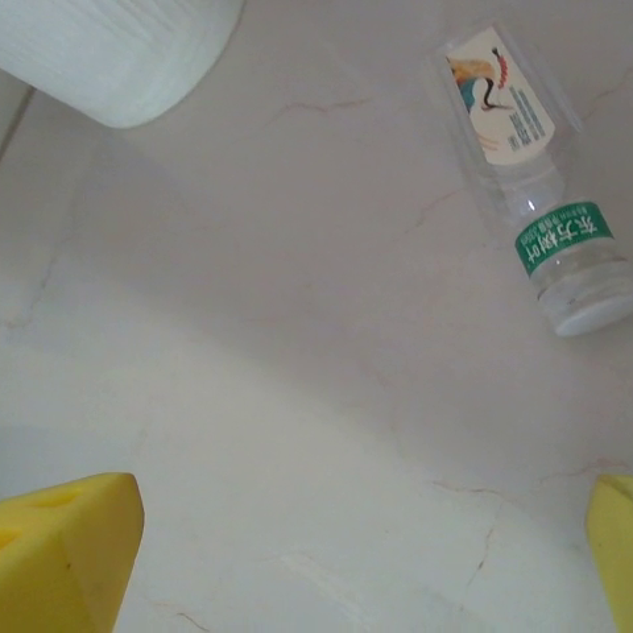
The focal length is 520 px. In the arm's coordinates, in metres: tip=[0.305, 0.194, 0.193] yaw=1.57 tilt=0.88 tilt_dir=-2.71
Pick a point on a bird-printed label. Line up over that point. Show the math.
Bird-printed label: pixel (513, 125)
Where the gripper would land: (532, 489)
Error right in the picture ≈ 0.016 m (measured parallel to the ground, though from here the point appears left of the landing spot)
Error up in the picture ≈ 0.157 m
Picture right, in the arm's axes = (cos(yaw), sin(yaw)) = (cos(1.57), sin(1.57)) = (0.001, 1.000)
Picture up, in the arm's axes = (-sin(yaw), cos(yaw)) = (-1.000, 0.001)
Move = error right · picture right + error up · picture up = 0.016 · (0.001, 1.000) + 0.157 · (-1.000, 0.001) = (-0.157, 0.016) m
Goal = tip + move = (0.305, 0.194) + (-0.157, 0.016) = (0.148, 0.210) m
Distance to move = √((-0.157)² + 0.016²) = 0.158 m
Lined up already (within 0.02 m)? 0.158 ≥ 0.02, so no
